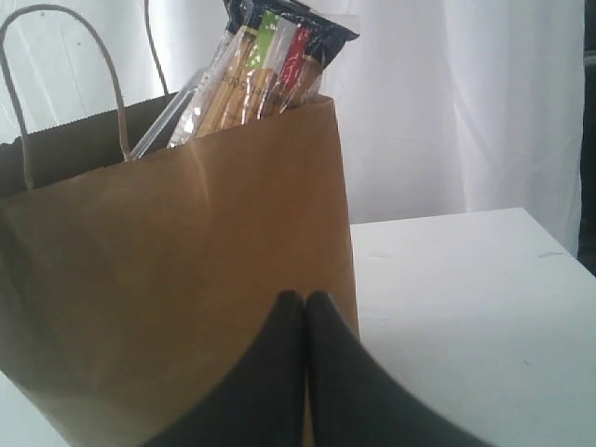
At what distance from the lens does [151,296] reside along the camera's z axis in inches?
11.05

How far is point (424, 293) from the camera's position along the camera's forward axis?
1.801 ft

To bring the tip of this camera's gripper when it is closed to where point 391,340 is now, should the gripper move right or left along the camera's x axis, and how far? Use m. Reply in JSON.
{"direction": "right", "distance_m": 0.099}

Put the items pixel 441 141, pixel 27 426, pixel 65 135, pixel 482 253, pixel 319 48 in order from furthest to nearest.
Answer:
pixel 441 141 > pixel 482 253 > pixel 27 426 > pixel 65 135 > pixel 319 48

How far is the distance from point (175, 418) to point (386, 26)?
24.40 inches

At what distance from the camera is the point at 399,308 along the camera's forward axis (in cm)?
52.9

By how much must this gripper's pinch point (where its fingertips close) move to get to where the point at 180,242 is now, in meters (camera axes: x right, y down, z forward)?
(-0.068, -0.011, 0.154)

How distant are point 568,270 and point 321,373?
568 millimetres

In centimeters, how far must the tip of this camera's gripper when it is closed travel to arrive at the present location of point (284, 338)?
3.0

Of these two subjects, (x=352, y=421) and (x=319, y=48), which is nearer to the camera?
(x=352, y=421)

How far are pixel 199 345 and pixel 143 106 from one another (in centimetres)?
18.9

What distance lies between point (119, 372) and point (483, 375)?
1.003 feet

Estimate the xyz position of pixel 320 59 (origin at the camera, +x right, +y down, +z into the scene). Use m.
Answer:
(0.015, -0.087, 0.271)

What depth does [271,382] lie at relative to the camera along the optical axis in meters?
0.076

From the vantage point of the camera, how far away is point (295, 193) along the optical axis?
295 mm

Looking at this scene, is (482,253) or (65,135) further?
(482,253)

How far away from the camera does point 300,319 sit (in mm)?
100

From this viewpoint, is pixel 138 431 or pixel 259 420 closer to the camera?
pixel 259 420

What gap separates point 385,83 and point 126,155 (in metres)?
0.510

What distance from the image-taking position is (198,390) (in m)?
0.304

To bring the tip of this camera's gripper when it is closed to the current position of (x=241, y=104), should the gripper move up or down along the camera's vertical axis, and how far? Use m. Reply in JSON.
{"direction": "up", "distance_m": 0.091}

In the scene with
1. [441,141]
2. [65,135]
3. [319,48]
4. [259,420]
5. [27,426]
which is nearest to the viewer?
[259,420]

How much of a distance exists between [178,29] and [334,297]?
60.4 centimetres

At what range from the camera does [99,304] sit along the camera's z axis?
0.932 ft

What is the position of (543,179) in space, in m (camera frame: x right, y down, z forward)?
(0.418, -0.048, 0.787)

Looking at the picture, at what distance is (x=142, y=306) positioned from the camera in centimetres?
28.2

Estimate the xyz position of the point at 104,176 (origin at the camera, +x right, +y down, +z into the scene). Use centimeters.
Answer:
(-11.4, -1.8, 27.6)
